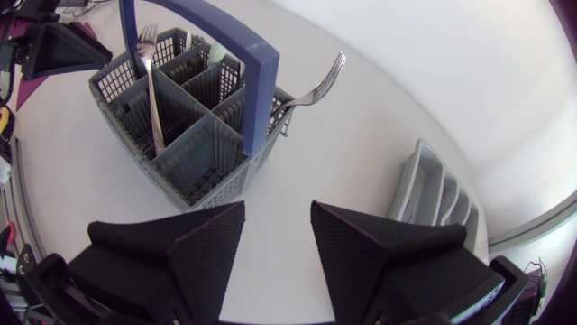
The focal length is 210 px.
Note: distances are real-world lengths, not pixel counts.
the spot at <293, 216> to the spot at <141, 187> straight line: 21.5 cm
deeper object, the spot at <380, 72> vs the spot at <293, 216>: The spot at <380, 72>
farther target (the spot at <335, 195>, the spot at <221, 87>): The spot at <335, 195>
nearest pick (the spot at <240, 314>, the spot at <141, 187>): The spot at <240, 314>
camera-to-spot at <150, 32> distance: 17.2 cm
